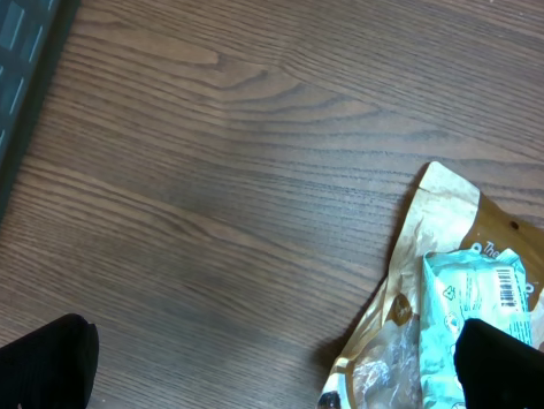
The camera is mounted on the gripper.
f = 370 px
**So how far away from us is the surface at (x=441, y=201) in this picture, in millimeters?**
268 mm

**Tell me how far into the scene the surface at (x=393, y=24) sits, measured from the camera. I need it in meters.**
0.289 m

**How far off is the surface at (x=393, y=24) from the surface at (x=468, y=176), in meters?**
0.131 m

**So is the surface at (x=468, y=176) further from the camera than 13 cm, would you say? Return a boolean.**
True

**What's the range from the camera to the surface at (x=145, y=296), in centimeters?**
28.8 cm

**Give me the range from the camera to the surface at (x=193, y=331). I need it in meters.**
0.288 m

